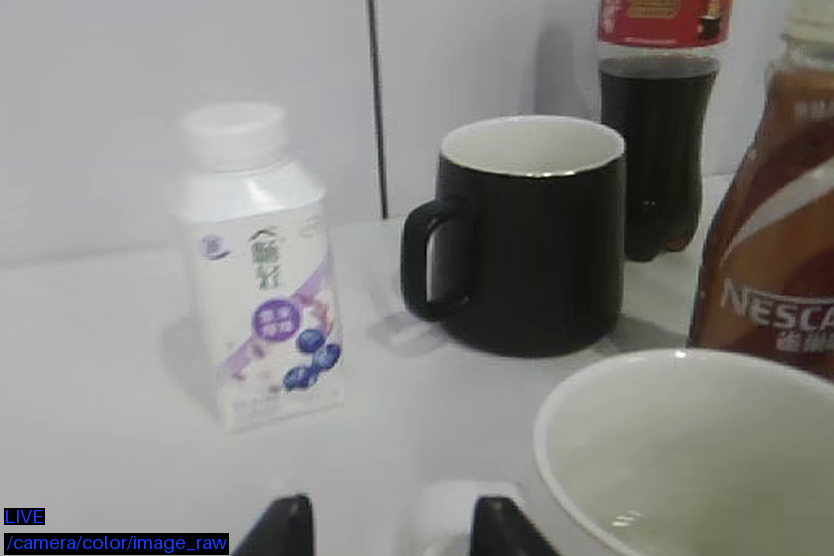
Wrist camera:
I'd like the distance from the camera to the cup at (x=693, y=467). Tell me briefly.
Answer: Its depth is about 21.4 cm.
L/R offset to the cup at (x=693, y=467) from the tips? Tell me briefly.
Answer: It's 8.4 cm right.
